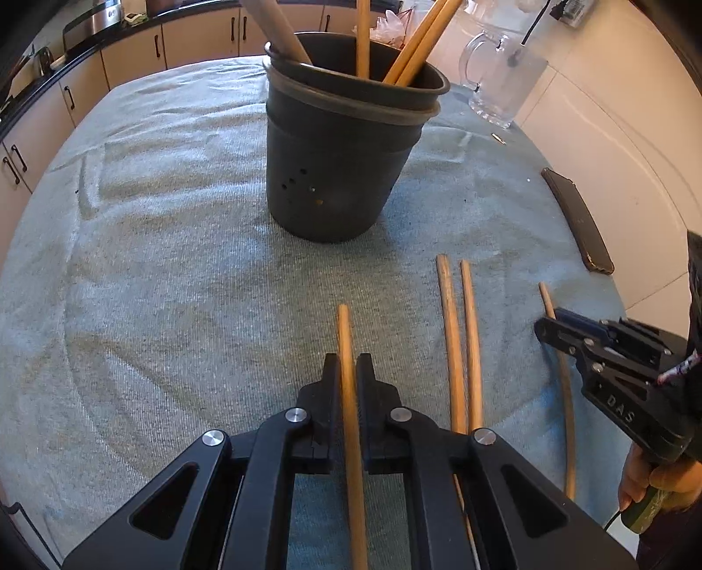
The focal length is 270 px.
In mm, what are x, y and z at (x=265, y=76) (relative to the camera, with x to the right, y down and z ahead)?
(-104, -266, 243)

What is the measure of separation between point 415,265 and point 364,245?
0.111ft

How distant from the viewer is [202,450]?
2.12 inches

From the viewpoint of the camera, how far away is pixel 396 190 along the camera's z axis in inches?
7.42

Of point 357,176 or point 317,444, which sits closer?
point 317,444

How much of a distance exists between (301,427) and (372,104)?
0.345 ft

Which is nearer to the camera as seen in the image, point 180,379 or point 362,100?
point 362,100

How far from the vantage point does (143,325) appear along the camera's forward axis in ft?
0.37

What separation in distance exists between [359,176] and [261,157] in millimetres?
109

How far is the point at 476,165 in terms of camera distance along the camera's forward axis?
234mm

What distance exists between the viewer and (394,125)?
3.41 inches

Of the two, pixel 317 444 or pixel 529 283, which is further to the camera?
pixel 529 283

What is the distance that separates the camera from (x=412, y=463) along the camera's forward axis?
5.5 cm

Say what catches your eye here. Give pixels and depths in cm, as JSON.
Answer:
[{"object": "wooden stick", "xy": [345, 334], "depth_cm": 13.4}, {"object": "dark utensil holder", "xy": [334, 174], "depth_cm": 10.9}]

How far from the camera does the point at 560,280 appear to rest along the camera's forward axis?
195 millimetres

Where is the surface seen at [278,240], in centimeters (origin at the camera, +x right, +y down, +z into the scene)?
(-4.1, -3.0, 15.1)

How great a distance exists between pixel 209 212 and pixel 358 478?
0.561 ft

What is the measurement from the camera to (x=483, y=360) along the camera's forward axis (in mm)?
146
